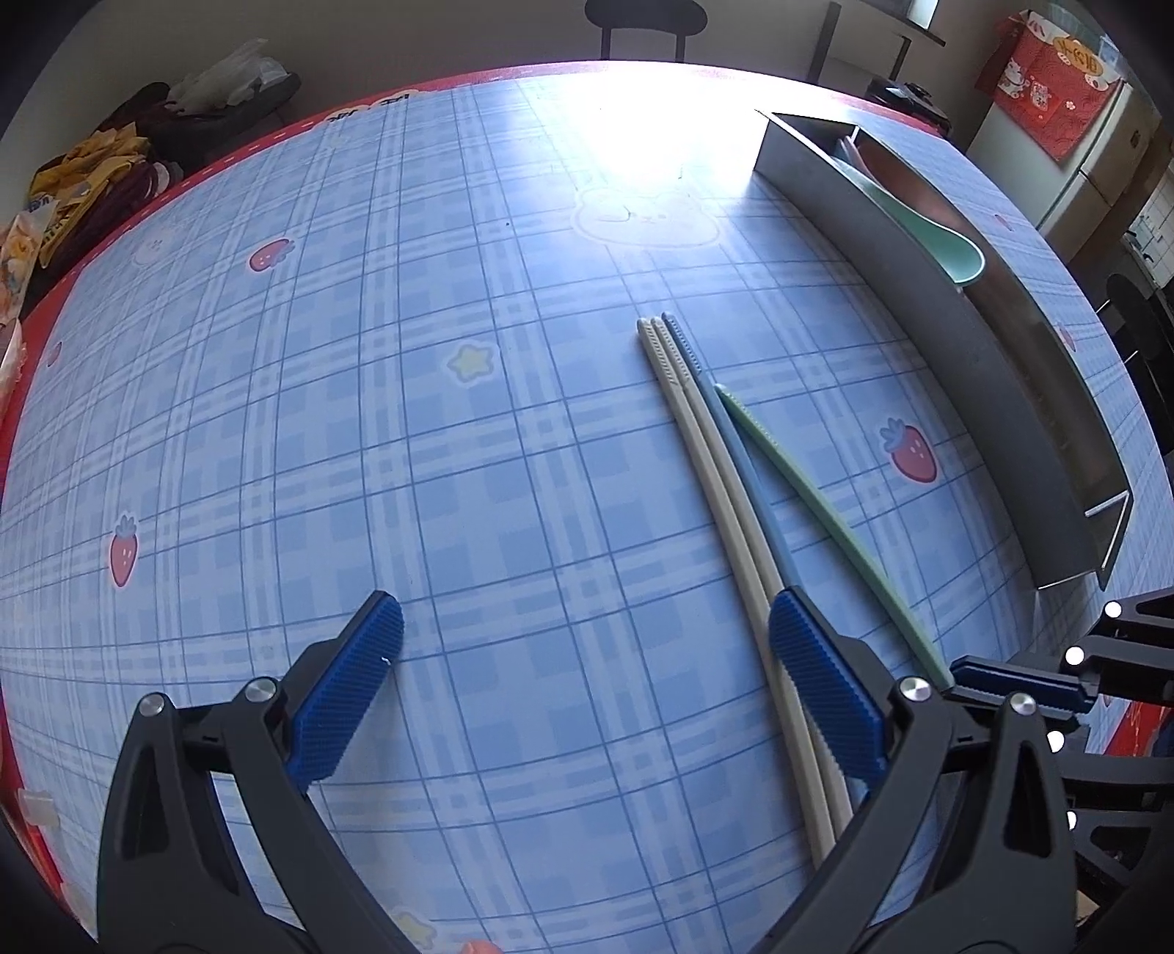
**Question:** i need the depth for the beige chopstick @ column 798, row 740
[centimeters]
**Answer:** 10.2 cm

